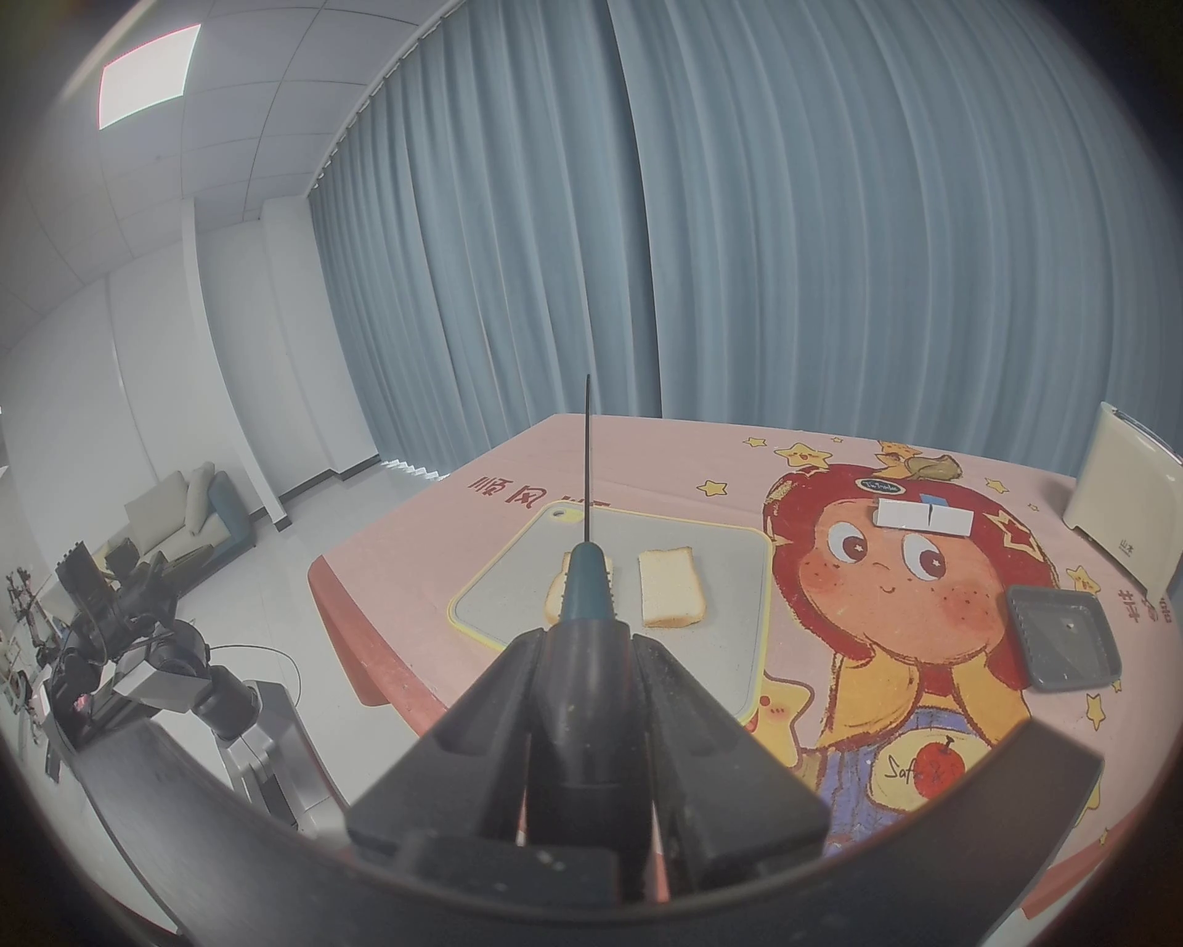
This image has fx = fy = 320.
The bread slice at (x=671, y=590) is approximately 5 centimeters in width.
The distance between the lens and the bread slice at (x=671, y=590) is 24 centimeters.
